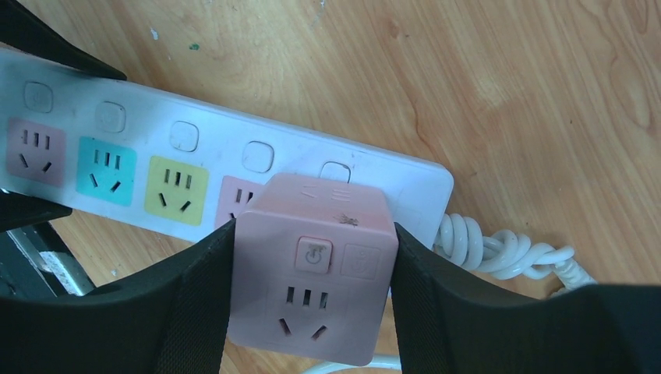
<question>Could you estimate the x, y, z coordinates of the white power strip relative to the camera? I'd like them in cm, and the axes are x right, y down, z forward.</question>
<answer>[-13.2, -3.3, 18.0]</answer>
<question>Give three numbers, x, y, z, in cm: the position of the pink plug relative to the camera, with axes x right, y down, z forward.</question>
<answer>[-0.4, 1.9, 12.0]</answer>
